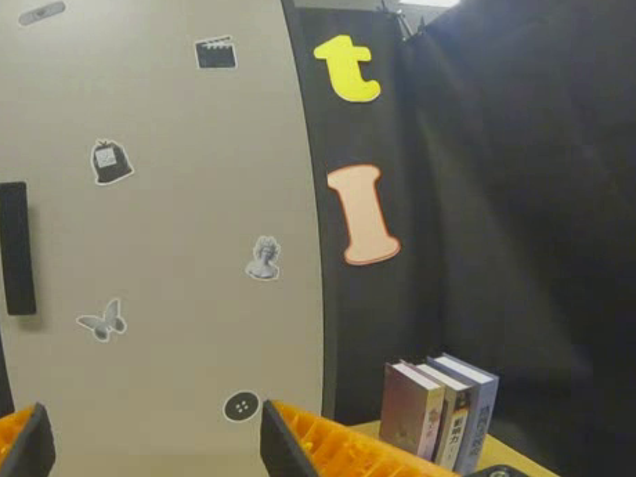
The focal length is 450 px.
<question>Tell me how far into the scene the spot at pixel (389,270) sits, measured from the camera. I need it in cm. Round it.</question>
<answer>131 cm</answer>
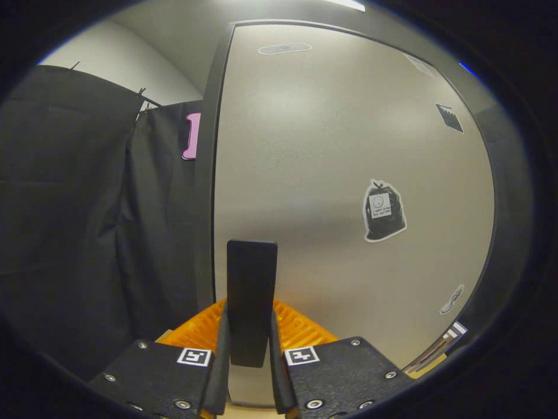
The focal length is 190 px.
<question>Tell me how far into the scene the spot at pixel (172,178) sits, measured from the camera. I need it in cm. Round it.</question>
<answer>91 cm</answer>
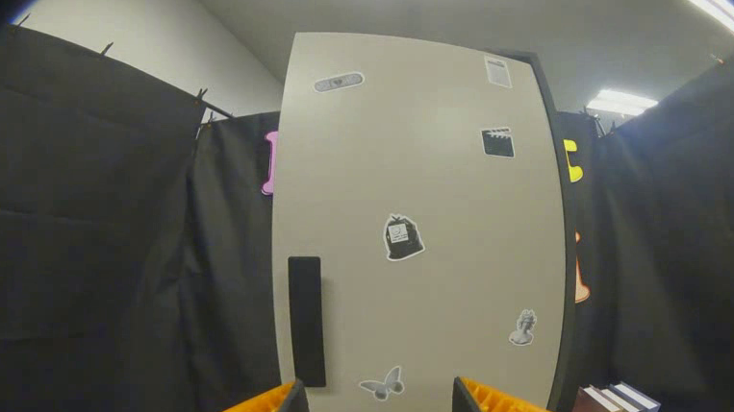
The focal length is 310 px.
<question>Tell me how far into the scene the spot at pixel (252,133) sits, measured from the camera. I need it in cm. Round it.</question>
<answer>128 cm</answer>
